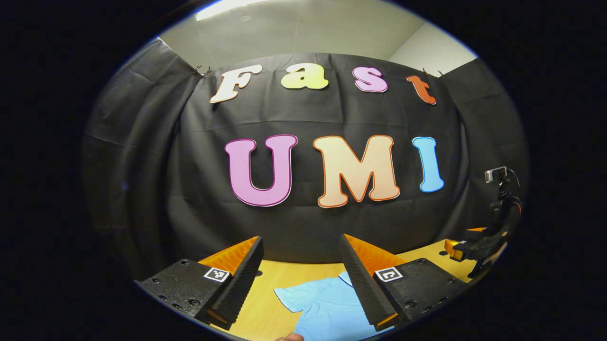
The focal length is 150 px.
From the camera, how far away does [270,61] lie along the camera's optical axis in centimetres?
72.1

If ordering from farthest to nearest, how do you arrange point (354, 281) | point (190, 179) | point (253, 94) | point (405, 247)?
point (253, 94), point (190, 179), point (405, 247), point (354, 281)

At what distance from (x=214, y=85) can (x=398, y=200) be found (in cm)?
128.5

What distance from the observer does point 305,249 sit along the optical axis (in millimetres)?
547

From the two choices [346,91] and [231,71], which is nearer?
[346,91]

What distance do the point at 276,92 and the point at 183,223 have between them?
0.89 metres

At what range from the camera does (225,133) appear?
60.9cm

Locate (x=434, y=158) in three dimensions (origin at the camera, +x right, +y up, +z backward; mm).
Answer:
(607, 76, -510)

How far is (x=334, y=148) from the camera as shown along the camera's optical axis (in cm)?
55.3

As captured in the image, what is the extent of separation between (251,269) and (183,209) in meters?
0.74

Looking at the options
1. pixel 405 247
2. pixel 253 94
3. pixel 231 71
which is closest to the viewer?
pixel 405 247

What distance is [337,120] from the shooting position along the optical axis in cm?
59.0

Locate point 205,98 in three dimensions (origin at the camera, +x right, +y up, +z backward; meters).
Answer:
(-0.617, 0.528, -0.694)

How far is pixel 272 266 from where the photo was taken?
0.53 metres

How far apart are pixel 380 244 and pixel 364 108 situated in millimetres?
689

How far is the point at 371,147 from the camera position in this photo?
1.792 feet

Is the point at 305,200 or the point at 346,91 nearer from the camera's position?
the point at 305,200

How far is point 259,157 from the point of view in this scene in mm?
575

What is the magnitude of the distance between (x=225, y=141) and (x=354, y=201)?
23.95 inches

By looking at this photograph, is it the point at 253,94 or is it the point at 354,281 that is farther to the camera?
the point at 253,94

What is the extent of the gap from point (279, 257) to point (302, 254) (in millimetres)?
105

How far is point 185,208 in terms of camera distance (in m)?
0.56

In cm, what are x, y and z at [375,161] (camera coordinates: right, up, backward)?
(27.8, 4.8, -53.8)
